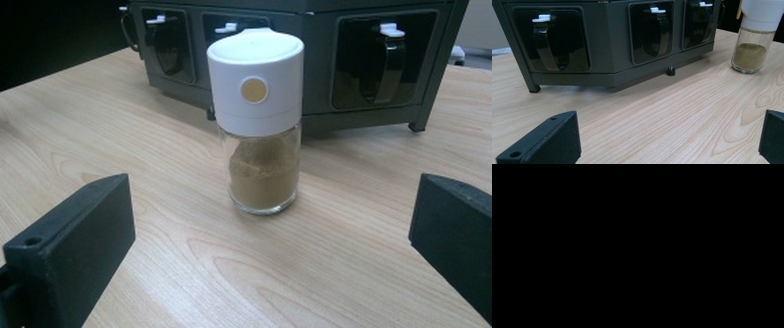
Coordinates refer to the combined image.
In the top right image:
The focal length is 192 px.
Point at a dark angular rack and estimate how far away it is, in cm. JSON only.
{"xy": [607, 40], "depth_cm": 24.5}
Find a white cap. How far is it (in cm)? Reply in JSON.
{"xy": [763, 11], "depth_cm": 30.6}
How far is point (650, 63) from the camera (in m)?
0.310
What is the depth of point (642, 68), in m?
0.303
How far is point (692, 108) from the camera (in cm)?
27.7
